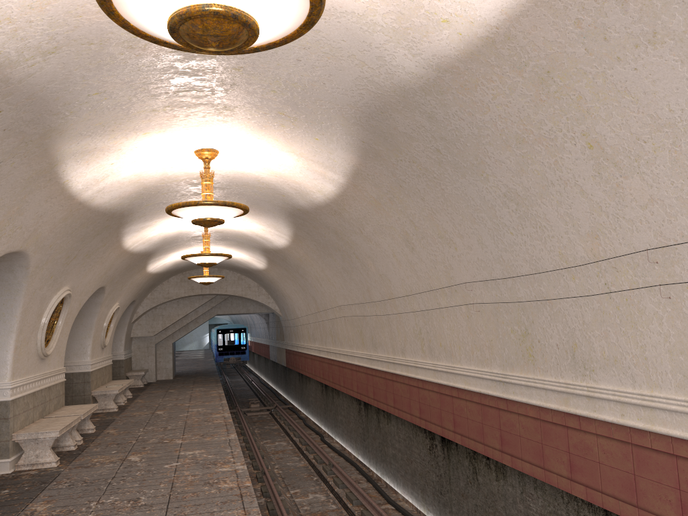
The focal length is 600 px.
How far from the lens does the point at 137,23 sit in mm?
2732

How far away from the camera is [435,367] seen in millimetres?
7780

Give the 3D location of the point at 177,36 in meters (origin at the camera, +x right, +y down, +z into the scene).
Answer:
(-0.74, -0.98, 2.64)

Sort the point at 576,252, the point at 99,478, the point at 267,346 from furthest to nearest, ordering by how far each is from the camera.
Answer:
the point at 267,346
the point at 99,478
the point at 576,252

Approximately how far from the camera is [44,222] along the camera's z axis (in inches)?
281

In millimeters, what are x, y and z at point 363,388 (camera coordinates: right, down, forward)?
(369, 2521, 11494)

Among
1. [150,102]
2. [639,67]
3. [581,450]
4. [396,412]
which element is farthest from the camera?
[396,412]

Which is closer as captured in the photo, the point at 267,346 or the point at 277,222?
the point at 277,222

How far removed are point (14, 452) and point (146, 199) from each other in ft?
13.3

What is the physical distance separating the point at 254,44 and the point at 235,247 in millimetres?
12971

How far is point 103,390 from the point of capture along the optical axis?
14.1 metres

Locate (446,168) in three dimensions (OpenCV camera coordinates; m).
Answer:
(0.93, -0.81, 5.38)

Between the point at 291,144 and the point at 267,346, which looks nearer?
the point at 291,144

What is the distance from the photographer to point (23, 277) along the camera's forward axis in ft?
25.9

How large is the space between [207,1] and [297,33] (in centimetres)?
60

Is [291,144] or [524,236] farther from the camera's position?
[291,144]

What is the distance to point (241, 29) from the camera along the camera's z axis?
2597mm

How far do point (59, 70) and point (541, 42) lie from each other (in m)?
3.40

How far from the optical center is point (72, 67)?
14.6 feet

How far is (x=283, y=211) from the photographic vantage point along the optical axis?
33.1ft

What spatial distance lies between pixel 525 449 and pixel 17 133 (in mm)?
5321

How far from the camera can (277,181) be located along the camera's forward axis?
848cm

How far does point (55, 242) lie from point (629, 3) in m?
7.45
